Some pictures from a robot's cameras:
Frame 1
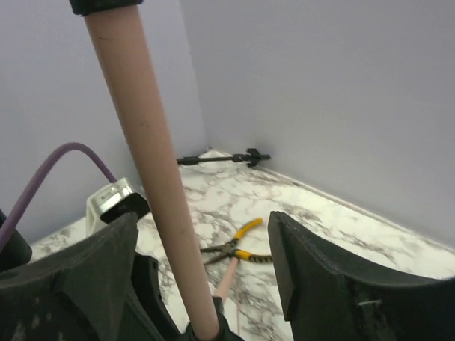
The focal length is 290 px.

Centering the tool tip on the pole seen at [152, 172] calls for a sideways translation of 1 inch to the left.
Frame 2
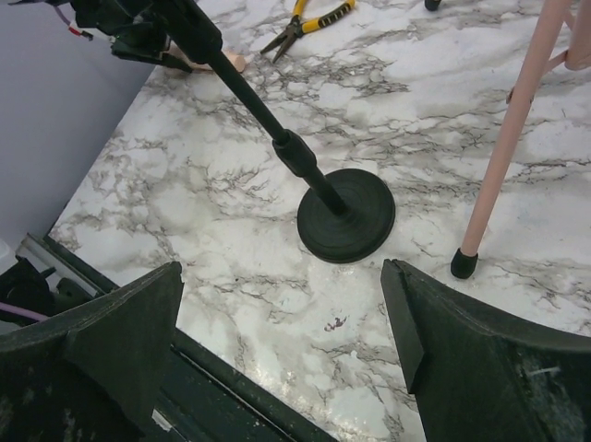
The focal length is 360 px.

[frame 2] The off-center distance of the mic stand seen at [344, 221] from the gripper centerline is 2 inches to the right.
